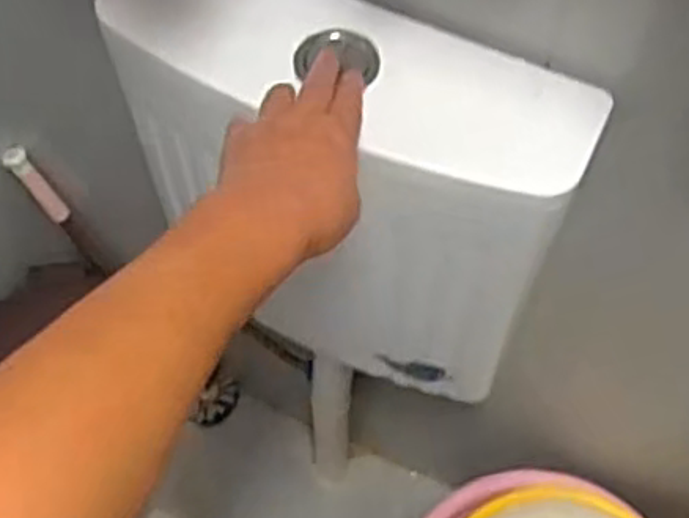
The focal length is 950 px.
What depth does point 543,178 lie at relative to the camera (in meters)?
0.616

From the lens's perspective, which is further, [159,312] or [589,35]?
[589,35]

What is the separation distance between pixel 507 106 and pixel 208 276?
32.2 centimetres

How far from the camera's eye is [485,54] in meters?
0.662

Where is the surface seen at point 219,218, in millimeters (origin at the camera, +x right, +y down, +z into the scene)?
(-58, -19, 445)

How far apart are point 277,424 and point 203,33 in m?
0.931

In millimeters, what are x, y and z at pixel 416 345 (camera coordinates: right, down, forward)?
(64, 78, 856)

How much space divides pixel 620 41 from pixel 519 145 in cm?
9.5

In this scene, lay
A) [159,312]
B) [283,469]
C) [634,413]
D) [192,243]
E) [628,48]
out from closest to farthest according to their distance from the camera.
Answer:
[159,312], [192,243], [628,48], [634,413], [283,469]

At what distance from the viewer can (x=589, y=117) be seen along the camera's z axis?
2.091ft

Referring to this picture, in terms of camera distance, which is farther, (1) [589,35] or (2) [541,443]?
(2) [541,443]

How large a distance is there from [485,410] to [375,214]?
72.0 cm

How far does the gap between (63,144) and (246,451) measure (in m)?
0.553

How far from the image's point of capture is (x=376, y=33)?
26.21 inches

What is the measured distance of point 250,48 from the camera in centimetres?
66.3

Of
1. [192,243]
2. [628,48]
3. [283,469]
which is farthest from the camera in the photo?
[283,469]

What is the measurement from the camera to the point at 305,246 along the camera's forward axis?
0.463 metres

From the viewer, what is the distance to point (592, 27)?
623mm

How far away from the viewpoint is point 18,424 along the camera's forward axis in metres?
0.290

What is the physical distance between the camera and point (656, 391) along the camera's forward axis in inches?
46.98

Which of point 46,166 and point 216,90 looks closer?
point 216,90

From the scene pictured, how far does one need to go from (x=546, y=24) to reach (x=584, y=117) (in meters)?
0.067

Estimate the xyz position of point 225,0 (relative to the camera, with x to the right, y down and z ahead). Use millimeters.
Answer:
(-85, -185, 680)
